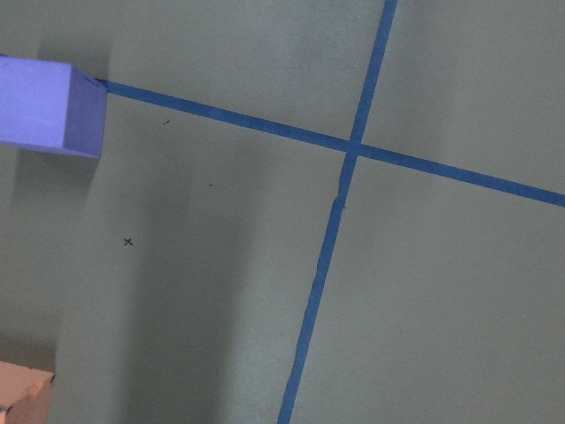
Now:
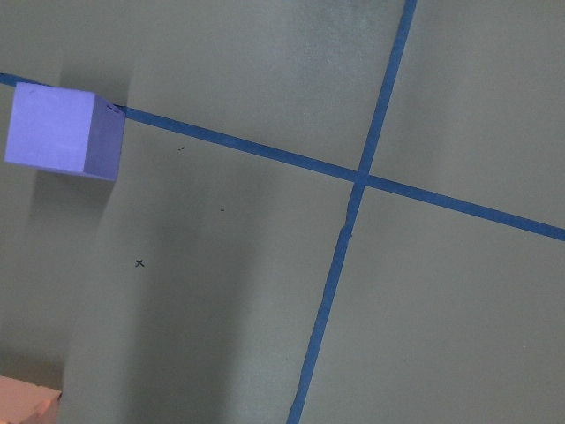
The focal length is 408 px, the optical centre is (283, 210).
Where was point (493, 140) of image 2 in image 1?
[489, 104]
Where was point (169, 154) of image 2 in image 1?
[153, 128]
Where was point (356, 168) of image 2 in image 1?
[347, 137]
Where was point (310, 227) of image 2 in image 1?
[301, 200]
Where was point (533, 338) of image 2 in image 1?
[534, 308]
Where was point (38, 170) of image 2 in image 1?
[19, 150]
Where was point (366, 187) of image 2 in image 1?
[359, 157]
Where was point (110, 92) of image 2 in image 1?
[90, 66]
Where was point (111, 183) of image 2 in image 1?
[95, 160]
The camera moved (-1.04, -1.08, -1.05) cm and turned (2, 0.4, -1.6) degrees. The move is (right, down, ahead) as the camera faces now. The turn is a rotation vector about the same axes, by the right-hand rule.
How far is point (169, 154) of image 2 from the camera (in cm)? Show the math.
Match in image 1: (153, 128)
Lens distortion: small
With the camera's turn undone = (153, 128) rotated by (-2, -0.4, 1.6) degrees = (153, 139)
Parallax in x = 153 - 169 = -16 px
Pixels from centre = 153 - 283 = -130 px
Depth = (focal length · move right - pixels from centre · move ahead) / parallax = (408 · (-1.04) - (-130) · (-1.05)) / (-16) = (-424.32 - 136.5) / (-16) = -560.82 / (-16) = 35.1 cm
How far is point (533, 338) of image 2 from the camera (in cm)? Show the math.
Match in image 1: (534, 308)
Lens distortion: small
With the camera's turn undone = (534, 308) rotated by (-2, -0.4, 1.6) degrees = (529, 330)
Parallax in y = 330 - 338 = -8 px, too small to triangulate
Depth ≈ 35.9 cm
